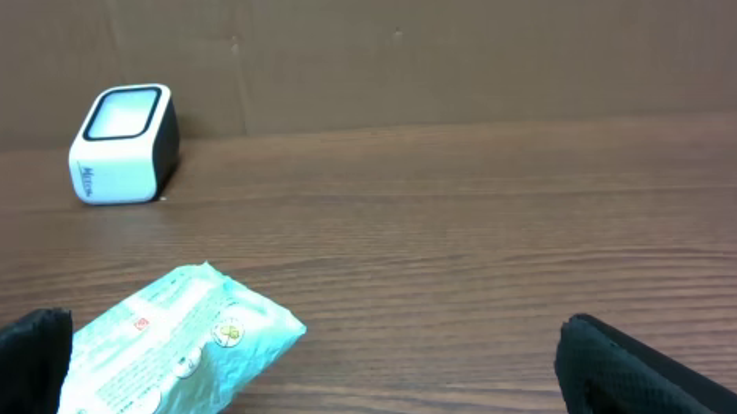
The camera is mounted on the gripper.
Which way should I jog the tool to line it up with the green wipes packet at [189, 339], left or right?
left
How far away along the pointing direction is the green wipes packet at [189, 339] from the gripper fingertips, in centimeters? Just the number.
7.6
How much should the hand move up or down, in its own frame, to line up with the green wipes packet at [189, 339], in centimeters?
7.6 down
